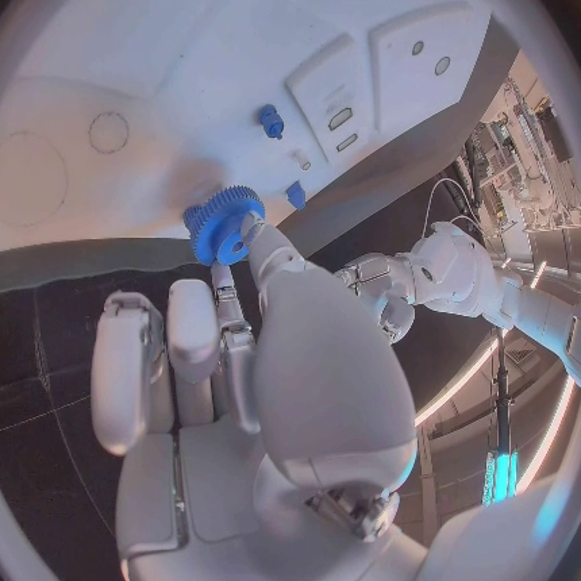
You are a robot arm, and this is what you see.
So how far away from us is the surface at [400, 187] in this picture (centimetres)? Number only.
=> 42.7
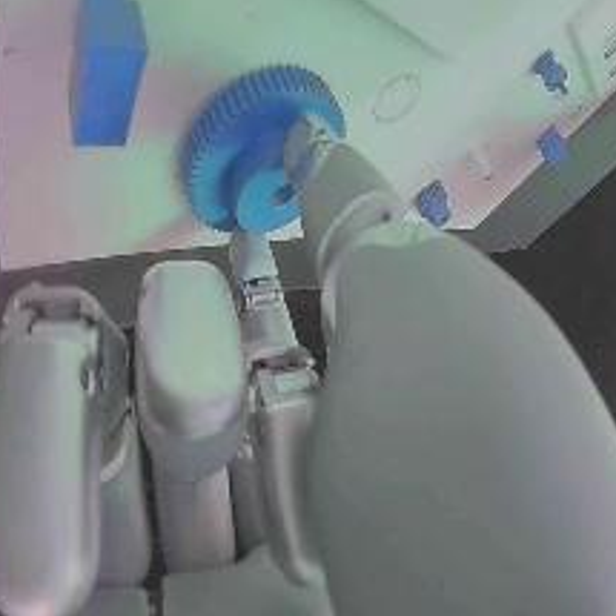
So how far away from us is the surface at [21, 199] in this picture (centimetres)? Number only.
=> 10.3
